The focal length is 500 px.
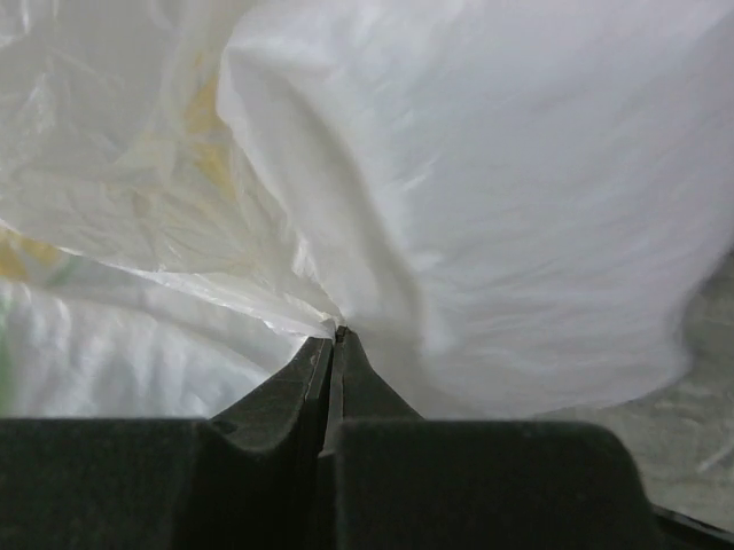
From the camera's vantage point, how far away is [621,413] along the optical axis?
0.21m

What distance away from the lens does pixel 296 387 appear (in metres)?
0.09

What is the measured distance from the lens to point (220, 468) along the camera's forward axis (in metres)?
0.04

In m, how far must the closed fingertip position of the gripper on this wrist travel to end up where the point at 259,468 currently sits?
0.10

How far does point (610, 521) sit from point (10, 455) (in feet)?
0.12

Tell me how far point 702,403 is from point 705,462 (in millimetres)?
26

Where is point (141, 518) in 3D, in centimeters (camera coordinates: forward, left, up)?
(2.9, 1.3, -1.4)

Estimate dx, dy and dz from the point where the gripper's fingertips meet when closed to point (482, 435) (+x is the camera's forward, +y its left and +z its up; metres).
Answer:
(-0.116, -0.017, 0.007)

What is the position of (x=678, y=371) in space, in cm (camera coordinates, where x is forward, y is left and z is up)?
(19.8, -12.3, -3.8)

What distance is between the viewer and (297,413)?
81mm

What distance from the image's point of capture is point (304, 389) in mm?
93

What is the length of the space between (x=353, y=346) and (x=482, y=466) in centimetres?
9.2

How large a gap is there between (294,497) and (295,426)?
0.71 inches

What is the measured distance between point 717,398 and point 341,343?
0.16 metres

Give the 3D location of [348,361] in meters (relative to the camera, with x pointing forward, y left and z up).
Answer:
(0.111, 0.004, -0.019)

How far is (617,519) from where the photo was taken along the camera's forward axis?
0.03 metres

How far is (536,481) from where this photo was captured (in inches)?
1.22

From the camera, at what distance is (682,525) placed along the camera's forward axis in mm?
212

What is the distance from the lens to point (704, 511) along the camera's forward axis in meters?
0.21
